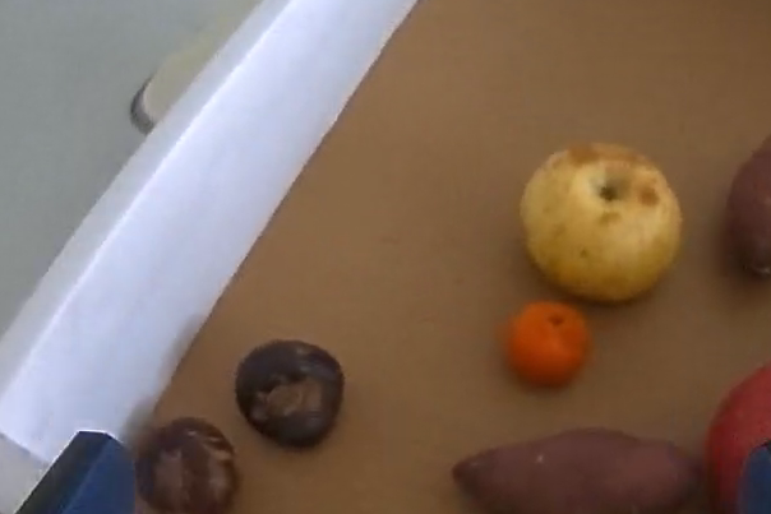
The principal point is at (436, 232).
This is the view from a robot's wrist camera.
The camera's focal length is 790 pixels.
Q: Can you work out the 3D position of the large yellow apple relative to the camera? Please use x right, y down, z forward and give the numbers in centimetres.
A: [6.6, -0.3, 30.3]
